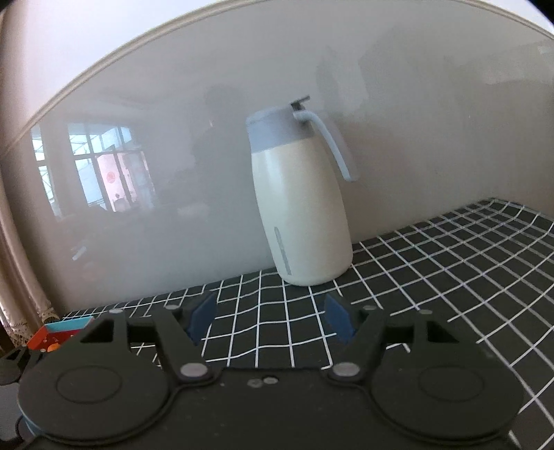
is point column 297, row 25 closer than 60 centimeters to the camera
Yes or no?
Yes.
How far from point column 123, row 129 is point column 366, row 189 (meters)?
About 0.510 meters.
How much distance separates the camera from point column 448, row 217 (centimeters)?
About 44.5 centimeters.
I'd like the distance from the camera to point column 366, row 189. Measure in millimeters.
About 469 millimeters.
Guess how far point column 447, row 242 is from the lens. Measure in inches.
About 14.5 inches.
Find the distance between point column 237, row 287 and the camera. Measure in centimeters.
About 45.3 centimeters.
